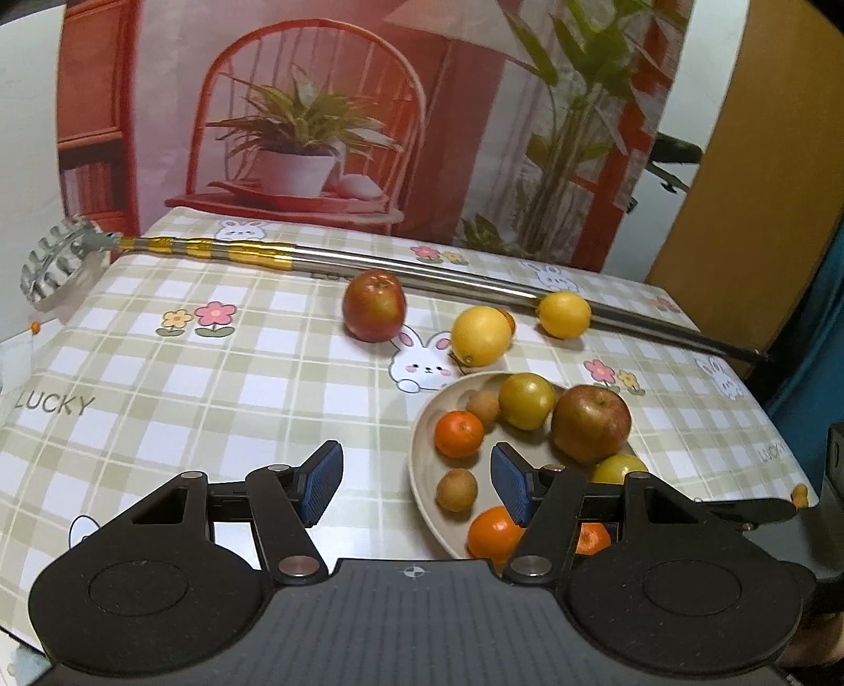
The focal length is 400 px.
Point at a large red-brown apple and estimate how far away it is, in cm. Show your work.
Location: (373, 301)
Edge pixels: (374, 270), (374, 342)
Apparent size = 342 - 270 = 72 px
Physical size: about 6.5 cm
Distance from the camera = focal length * physical size / apparent size = 400 * 6.5 / 72 = 36.1 cm
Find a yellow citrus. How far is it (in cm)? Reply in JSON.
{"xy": [564, 313], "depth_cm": 41.6}
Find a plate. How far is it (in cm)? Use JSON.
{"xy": [426, 465], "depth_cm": 26.7}
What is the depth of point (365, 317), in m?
0.338
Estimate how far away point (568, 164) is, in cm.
69.2
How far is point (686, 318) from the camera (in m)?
0.614
